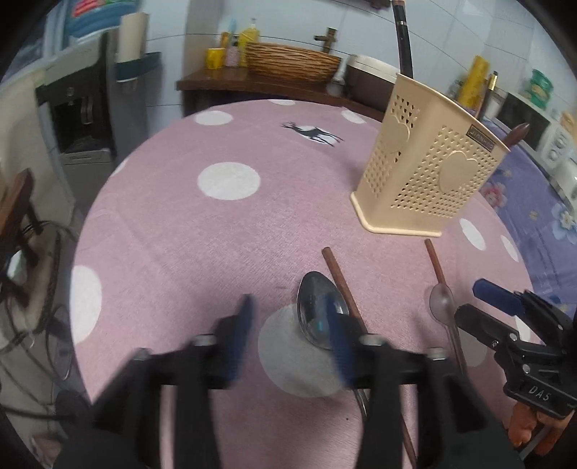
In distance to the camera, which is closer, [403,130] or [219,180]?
[403,130]

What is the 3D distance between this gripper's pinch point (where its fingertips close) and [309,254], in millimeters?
66

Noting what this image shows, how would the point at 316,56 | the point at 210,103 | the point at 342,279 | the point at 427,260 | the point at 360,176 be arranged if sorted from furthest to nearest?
the point at 210,103
the point at 316,56
the point at 360,176
the point at 427,260
the point at 342,279

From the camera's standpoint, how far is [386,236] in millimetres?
223

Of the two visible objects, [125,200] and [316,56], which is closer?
[125,200]

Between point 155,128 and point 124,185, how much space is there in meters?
0.78

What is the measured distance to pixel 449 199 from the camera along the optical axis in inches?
7.66

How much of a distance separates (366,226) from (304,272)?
0.09m

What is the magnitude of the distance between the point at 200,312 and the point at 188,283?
2.5cm

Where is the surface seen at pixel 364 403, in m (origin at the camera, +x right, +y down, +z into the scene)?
(0.052, 0.112, 0.117)

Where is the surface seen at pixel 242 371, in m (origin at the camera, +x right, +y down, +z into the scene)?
(-0.029, 0.082, 0.121)

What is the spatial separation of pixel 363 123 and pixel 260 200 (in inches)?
15.64

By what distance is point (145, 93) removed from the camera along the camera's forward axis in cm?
58.9

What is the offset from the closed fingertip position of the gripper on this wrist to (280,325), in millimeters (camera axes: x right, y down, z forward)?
(-6, 23, 16)

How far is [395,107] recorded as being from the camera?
15.4cm

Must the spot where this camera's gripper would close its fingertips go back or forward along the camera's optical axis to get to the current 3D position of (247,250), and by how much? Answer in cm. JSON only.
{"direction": "forward", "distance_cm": 4.9}

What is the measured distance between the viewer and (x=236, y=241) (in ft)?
0.60

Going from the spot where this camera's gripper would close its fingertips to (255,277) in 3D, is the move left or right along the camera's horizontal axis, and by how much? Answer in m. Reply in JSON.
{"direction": "left", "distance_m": 0.025}

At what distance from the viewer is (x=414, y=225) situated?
226 mm

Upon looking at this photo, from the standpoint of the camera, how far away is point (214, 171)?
236 mm

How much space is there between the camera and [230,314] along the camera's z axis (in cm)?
14.4

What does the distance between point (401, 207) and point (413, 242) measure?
53 millimetres

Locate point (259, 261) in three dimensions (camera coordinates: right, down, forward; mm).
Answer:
(-24, 15, 176)

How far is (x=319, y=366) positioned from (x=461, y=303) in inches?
7.15

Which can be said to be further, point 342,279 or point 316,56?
point 316,56

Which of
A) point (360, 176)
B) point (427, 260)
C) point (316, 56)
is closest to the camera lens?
point (427, 260)

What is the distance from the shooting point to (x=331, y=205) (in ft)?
0.77
